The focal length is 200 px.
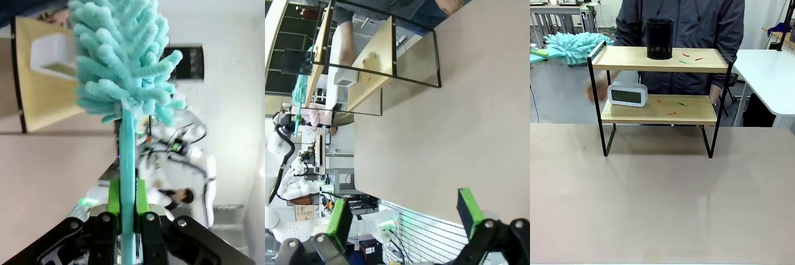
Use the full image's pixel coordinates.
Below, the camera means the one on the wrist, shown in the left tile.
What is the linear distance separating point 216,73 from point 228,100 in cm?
51.6

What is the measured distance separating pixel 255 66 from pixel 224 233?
10.215 ft

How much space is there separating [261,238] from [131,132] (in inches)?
146.32

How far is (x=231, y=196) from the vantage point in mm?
3600

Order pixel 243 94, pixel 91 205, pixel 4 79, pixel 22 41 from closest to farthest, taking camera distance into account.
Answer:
pixel 22 41 < pixel 4 79 < pixel 91 205 < pixel 243 94

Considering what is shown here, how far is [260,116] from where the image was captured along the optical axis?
3.058 metres

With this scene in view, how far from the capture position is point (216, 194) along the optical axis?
370.9cm

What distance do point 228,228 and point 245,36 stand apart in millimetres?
3582

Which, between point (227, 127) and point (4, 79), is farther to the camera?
point (227, 127)

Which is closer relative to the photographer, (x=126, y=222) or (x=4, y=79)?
(x=126, y=222)

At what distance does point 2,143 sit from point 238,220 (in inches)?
171.89

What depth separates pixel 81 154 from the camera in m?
0.770

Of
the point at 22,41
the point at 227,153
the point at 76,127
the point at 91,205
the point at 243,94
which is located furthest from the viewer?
the point at 227,153

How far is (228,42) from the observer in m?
2.956

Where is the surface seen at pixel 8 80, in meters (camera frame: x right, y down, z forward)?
(-0.303, -0.130, 0.417)

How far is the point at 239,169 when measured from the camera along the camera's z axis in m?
3.416

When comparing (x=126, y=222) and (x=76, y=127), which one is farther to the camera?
(x=76, y=127)

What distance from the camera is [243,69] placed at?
2992 mm

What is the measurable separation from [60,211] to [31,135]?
294mm

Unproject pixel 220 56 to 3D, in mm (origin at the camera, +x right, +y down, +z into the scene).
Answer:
(1536, -1300, 3073)

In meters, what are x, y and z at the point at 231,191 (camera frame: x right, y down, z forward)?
(1.990, 1.156, 3.576)

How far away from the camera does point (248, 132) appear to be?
10.537 ft

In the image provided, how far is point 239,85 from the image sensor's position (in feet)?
10.126
